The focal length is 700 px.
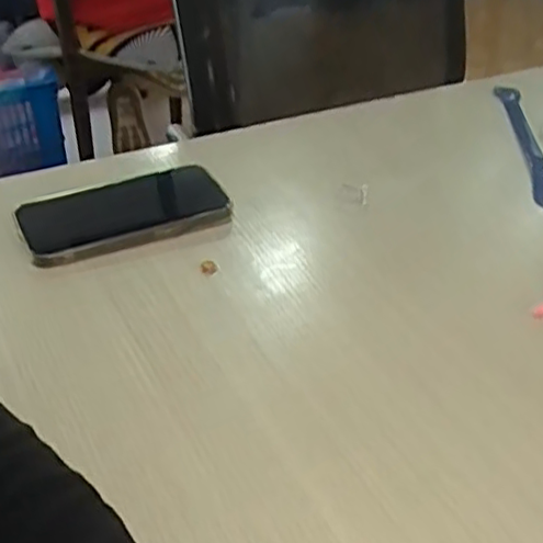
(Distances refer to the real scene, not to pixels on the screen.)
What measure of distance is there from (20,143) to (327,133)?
95.2 centimetres

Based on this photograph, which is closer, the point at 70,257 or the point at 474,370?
the point at 474,370

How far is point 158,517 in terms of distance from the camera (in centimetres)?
33.1

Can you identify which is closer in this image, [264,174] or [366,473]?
[366,473]

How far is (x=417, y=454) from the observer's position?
1.165 feet

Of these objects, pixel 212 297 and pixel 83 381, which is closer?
pixel 83 381

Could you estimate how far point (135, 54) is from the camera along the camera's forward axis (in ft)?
4.180

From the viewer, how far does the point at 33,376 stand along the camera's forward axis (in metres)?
0.394

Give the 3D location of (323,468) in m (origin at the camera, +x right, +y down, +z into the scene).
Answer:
(0.026, 0.100, 0.353)

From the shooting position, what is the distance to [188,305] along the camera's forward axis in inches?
16.94

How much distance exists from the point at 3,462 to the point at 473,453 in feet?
0.744

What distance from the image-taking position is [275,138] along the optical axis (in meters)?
0.558

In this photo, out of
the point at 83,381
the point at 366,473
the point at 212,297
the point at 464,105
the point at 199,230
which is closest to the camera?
the point at 366,473

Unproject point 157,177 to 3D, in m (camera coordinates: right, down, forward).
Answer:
(-0.082, -0.068, 0.513)

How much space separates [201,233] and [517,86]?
0.394 metres

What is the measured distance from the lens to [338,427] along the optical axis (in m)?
0.369

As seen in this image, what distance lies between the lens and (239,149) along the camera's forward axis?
555 mm

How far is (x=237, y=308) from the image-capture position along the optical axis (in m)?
0.441

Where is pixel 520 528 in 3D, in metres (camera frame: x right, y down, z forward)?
(0.120, 0.124, 0.329)

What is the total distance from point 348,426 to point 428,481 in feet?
0.166

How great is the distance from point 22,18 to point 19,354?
37.12 inches

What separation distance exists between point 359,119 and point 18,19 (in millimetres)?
854

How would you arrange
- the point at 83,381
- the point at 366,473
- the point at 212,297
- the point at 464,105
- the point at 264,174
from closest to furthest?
the point at 366,473
the point at 83,381
the point at 212,297
the point at 264,174
the point at 464,105
